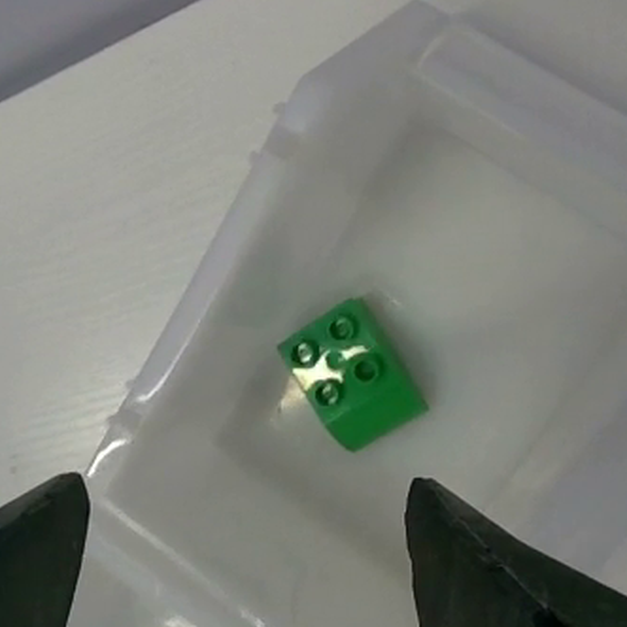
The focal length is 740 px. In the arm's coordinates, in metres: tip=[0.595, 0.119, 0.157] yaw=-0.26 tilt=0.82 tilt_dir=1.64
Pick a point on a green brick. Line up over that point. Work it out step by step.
Green brick: at (340, 357)
Spot straight below the gripper: (366, 423)
Error right in the picture ≈ -0.008 m
Error up in the picture ≈ 0.023 m
Picture right, in the arm's axes = (cos(yaw), sin(yaw)) = (cos(-0.26), sin(-0.26)) = (0.966, -0.257)
Picture up, in the arm's axes = (-sin(yaw), cos(yaw)) = (0.257, 0.966)
Move = error right × picture right + error up × picture up = -0.008 × (0.966, -0.257) + 0.023 × (0.257, 0.966) = (-0.002, 0.024) m
New position = tip + move = (0.595, 0.119) + (-0.002, 0.024) = (0.593, 0.143) m
Distance to move = √((-0.002)² + 0.024²) = 0.024 m
Lined up already (within 0.02 m)? 0.024 ≥ 0.02, so no
